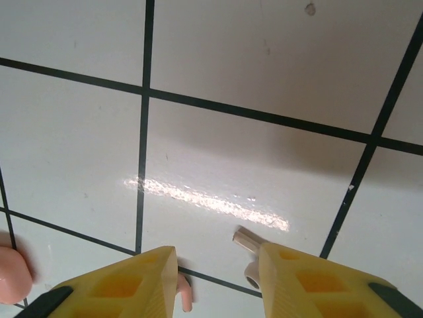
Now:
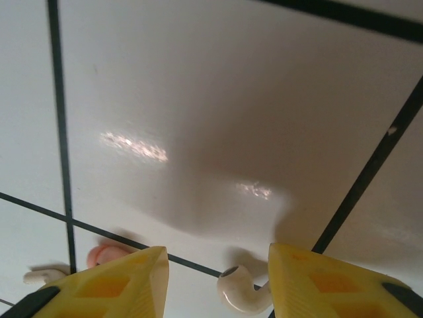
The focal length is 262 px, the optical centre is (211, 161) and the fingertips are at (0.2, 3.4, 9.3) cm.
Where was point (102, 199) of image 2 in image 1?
[164, 238]
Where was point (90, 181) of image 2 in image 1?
[157, 226]
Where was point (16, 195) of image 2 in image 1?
[100, 238]
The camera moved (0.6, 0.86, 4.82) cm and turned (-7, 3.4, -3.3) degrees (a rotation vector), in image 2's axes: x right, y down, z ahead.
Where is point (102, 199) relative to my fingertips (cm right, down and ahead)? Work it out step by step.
In image 1: (164, 238)
Lens distortion: small
Corrected for the turn = (164, 238) rotated by (7, -3.4, 3.3) degrees = (146, 202)
Parallax in x = 146 - 102 = 44 px
Pixels from centre = 146 - 211 = -65 px
Depth = (focal length * move right - pixels from centre * move ahead) / parallax = (262 * 0.6 - (-65) * 4.82) / 44 = (157.2 - (-313.3)) / 44 = 470.5 / 44 = 10.7 cm
Right of the camera = (x - centre x) * depth / focal length = (102 - 211) * 10.7 / 262 = -4.5 cm
Down from the camera = (y - centre y) * depth / focal length = (199 - 161) * 10.7 / 262 = 1.6 cm
Offset = (right, down, depth) - fingertips = (-4.5, 1.6, 10.7) - (0.2, 3.4, 9.3) = (-4.7, -1.8, 1.4) cm
Between the fingers? no
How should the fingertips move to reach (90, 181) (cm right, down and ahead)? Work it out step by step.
In image 1: (157, 226)
Lens distortion: small
Corrected for the turn = (157, 226) rotated by (7, -3.4, 3.3) degrees = (139, 190)
Parallax in x = 139 - 90 = 49 px
Pixels from centre = 139 - 211 = -72 px
Depth = (focal length * move right - pixels from centre * move ahead) / parallax = (262 * 0.6 - (-72) * 4.82) / 49 = (157.2 - (-347.04)) / 49 = 504.24 / 49 = 10.3 cm
Right of the camera = (x - centre x) * depth / focal length = (90 - 211) * 10.3 / 262 = -4.8 cm
Down from the camera = (y - centre y) * depth / focal length = (181 - 161) * 10.3 / 262 = 0.8 cm
Offset = (right, down, depth) - fingertips = (-4.8, 0.8, 10.3) - (0.2, 3.4, 9.3) = (-5.0, -2.6, 1.0) cm
Between the fingers? no
